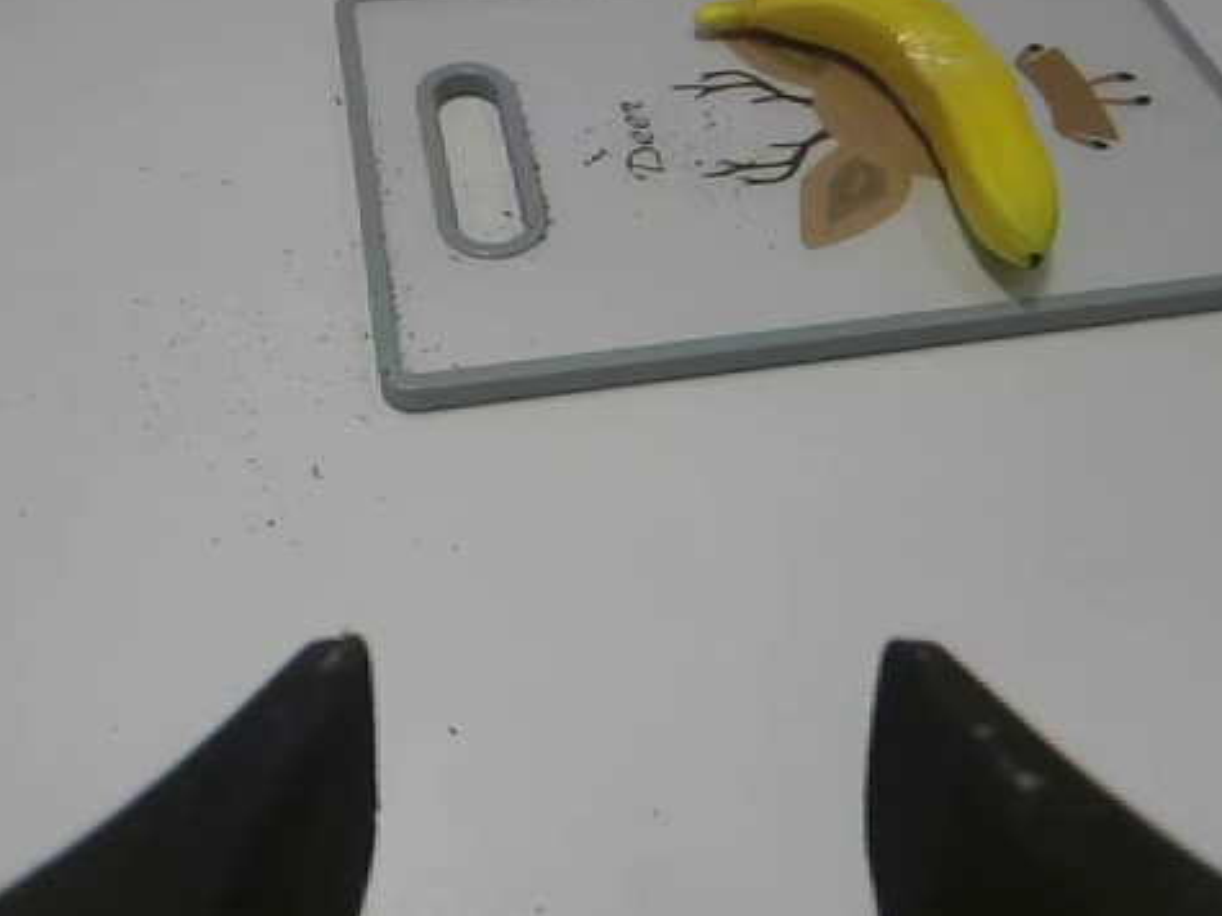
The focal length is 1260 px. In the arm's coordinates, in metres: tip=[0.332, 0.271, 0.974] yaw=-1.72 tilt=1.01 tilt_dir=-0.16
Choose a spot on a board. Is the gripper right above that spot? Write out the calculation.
Board: at (703, 204)
Spot straight below the gripper: below the picture
Offset right in the picture ≈ 0.041 m
Offset up in the picture ≈ 0.293 m
Picture right, in the arm's axes = (cos(yaw), sin(yaw)) = (cos(-1.72), sin(-1.72)) = (-0.149, -0.989)
Picture up, in the arm's axes = (-sin(yaw), cos(yaw)) = (0.989, -0.149)
Move = offset right × picture right + offset up × picture up = 0.041 × (-0.149, -0.989) + 0.293 × (0.989, -0.149) = (0.284, -0.084) m
Target = tip + move = (0.332, 0.271) + (0.284, -0.084) = (0.616, 0.187) m
Distance to move = √(0.284² + (-0.084)²) = 0.296 m
Lined up (within 0.02 m)? 0.296 ≥ 0.02, so no
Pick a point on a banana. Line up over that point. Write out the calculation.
Banana: at (863, 11)
Spot straight below the gripper: below the picture
Offset right in the picture ≈ 0.102 m
Offset up in the picture ≈ 0.372 m
Picture right, in the arm's axes = (cos(yaw), sin(yaw)) = (cos(-1.72), sin(-1.72)) = (-0.149, -0.989)
Picture up, in the arm's axes = (-sin(yaw), cos(yaw)) = (0.989, -0.149)
Move = offset right × picture right + offset up × picture up = 0.102 × (-0.149, -0.989) + 0.372 × (0.989, -0.149) = (0.353, -0.156) m
Target = tip + move = (0.332, 0.271) + (0.353, -0.156) = (0.685, 0.115) m
Distance to move = √(0.353² + (-0.156)²) = 0.386 m
Already lined up (within 0.02 m)? 0.386 ≥ 0.02, so no
